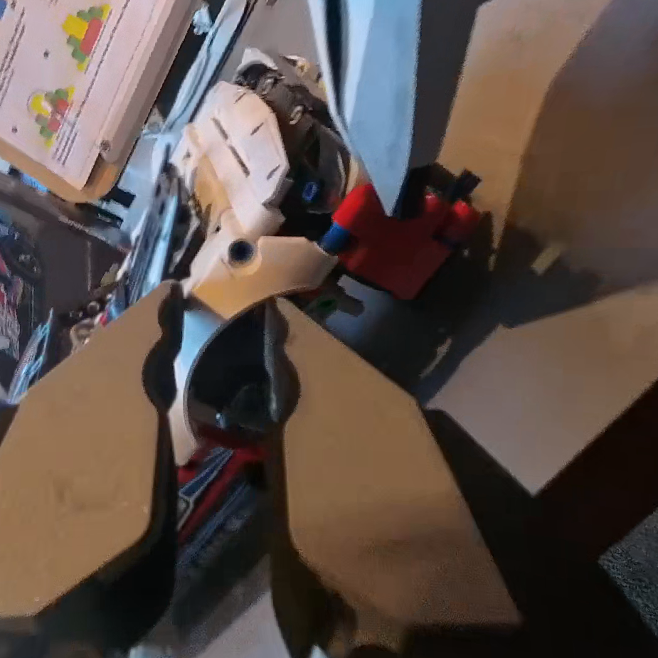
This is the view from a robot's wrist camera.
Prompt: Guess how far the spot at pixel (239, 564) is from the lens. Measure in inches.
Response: 8.1 in

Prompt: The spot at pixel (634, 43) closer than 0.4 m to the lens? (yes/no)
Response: yes

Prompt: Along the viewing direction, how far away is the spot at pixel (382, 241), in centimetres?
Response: 13.9 cm

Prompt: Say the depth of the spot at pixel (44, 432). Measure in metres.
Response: 0.081 m

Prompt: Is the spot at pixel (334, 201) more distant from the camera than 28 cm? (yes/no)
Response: no

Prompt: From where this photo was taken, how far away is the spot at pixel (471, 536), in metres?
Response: 0.077 m

